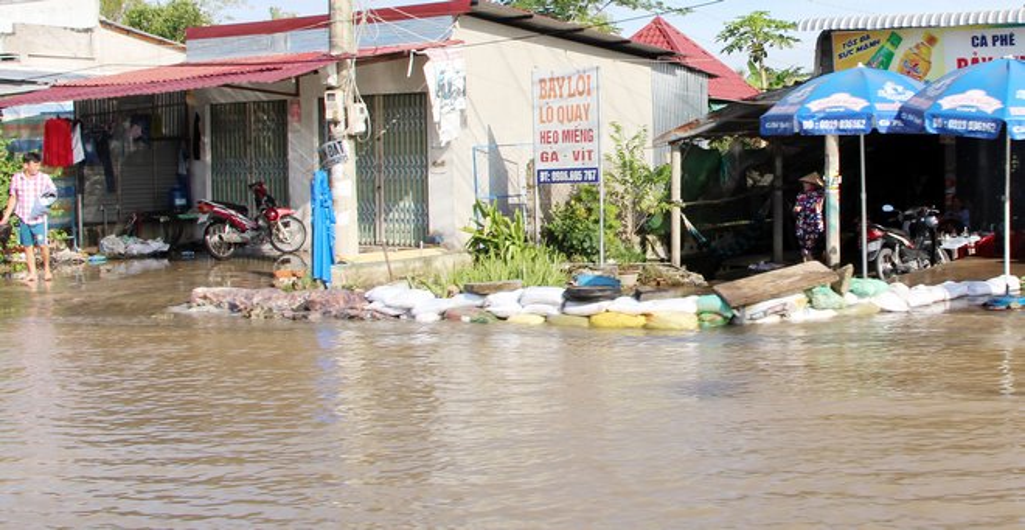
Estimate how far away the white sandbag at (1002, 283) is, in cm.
1255.5
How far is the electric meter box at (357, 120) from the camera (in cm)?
1455.5
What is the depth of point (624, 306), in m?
12.141
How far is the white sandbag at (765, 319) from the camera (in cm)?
1189.5
